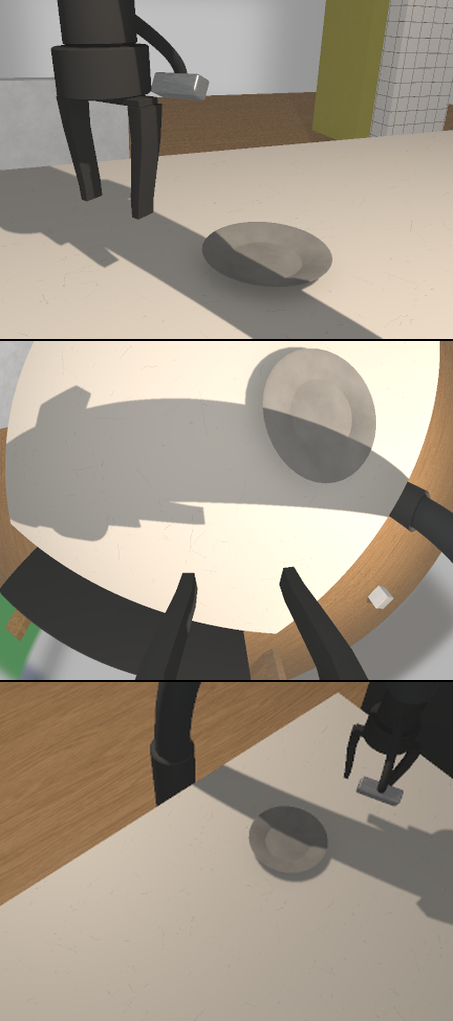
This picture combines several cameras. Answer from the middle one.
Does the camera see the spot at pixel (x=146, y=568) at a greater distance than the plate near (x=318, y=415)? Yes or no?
Yes
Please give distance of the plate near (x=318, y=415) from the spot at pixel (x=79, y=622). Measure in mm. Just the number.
545
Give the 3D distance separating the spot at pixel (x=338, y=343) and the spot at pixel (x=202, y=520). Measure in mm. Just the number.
268
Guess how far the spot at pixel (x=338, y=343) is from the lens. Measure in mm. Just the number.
112
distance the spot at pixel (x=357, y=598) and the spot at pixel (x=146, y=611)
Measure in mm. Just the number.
2119
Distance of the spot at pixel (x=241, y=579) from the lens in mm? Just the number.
239
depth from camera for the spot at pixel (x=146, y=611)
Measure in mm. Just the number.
373
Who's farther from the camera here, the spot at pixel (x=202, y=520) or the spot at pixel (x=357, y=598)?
spot at pixel (x=357, y=598)
